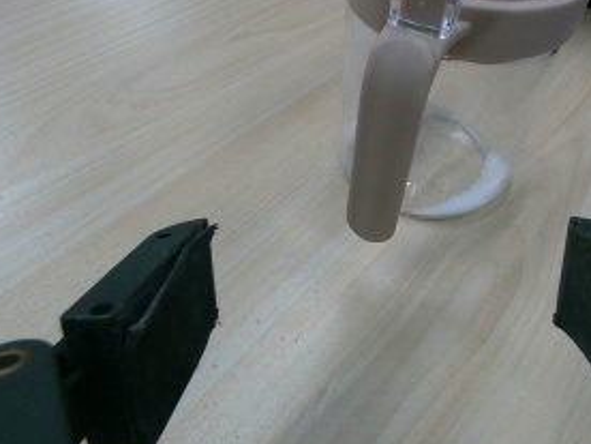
Find the real distance, not the image one, between the spot at pixel (7, 331) and the spot at pixel (20, 224). Measure in inches.
Answer: 1.9 inches
Say which is more distant from the camera: the spot at pixel (478, 370) or the spot at pixel (232, 252).
Answer: the spot at pixel (232, 252)
Quick one: how much further out is the spot at pixel (435, 215) than the spot at pixel (461, 331) in inches?
Answer: 1.1 inches
The spot at pixel (7, 331) is how far from the camera in inches?
Answer: 6.6 inches
Please tell me the depth of the spot at pixel (270, 239) as seen from the camera. Measure in inches.
Answer: 7.4 inches
What distance separates the spot at pixel (270, 239) from the spot at pixel (461, 331) in inches?
Answer: 3.2 inches
distance camera the spot at pixel (20, 224)
Measure in inches.
Answer: 7.7 inches
